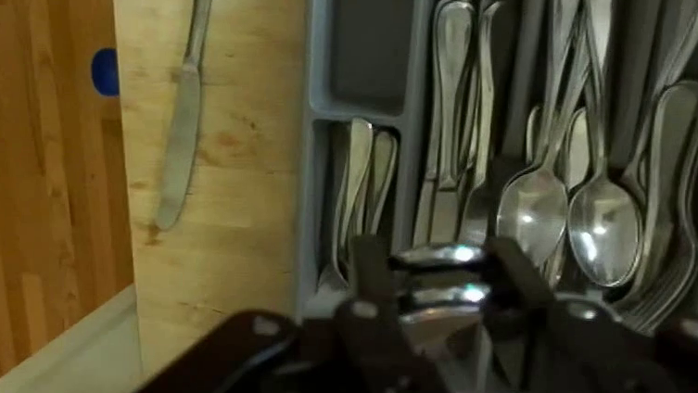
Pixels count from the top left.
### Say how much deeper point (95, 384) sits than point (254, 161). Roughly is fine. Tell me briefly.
It's 40 cm farther away.

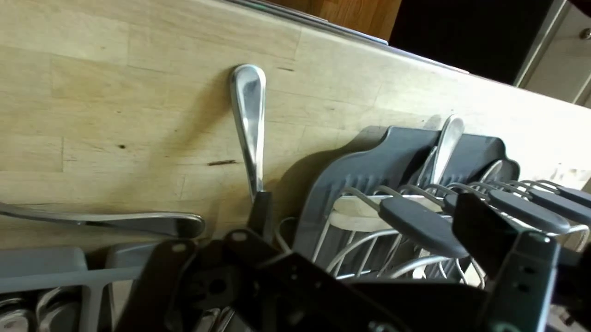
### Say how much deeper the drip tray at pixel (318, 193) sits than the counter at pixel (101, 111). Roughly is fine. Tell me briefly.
It's 7 cm farther away.

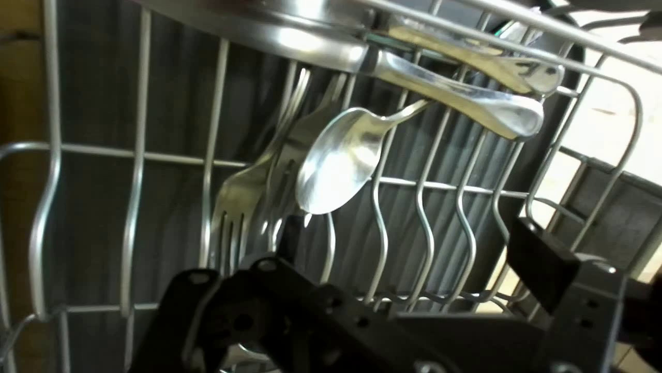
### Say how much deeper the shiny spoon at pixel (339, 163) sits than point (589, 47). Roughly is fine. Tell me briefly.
It's 5 cm farther away.

